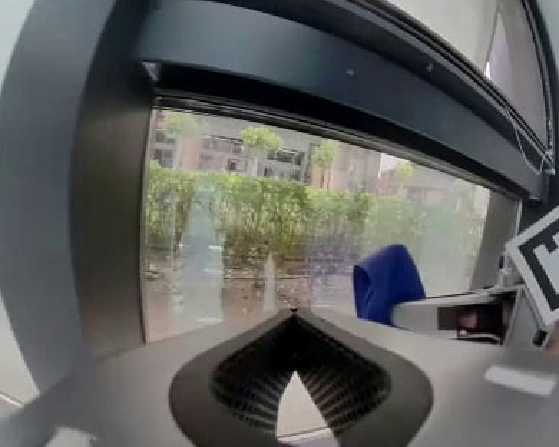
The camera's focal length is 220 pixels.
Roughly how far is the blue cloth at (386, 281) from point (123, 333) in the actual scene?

27.0 centimetres

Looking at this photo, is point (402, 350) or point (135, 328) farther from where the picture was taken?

point (135, 328)

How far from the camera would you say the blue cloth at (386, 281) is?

19.1 centimetres

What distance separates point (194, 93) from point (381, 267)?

25.3 centimetres

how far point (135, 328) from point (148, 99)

24.9 centimetres

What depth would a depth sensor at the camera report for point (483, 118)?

21.3 centimetres

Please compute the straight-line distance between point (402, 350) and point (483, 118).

35.1 centimetres

